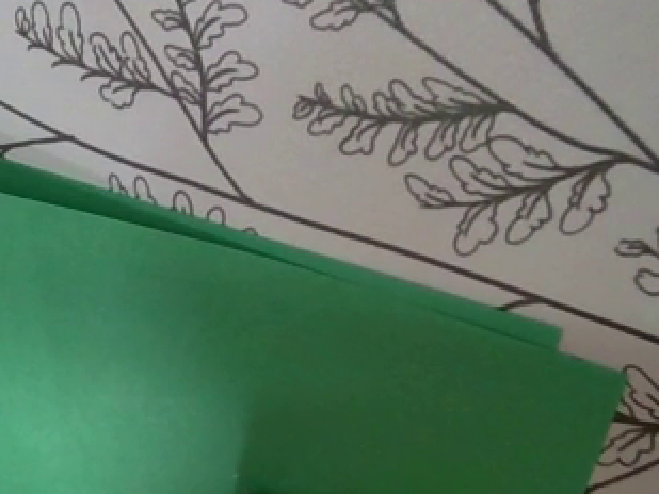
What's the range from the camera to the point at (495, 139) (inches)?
The depth is 2.7 in.
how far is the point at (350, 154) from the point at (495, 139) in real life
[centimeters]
It comes to 1.2 cm.
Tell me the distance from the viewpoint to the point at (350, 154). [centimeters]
I'd say 7.3 cm.
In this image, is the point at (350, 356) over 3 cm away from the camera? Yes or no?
yes
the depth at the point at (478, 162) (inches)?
That's 2.7 in.
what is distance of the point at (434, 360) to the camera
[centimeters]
Looks like 7.6 cm.
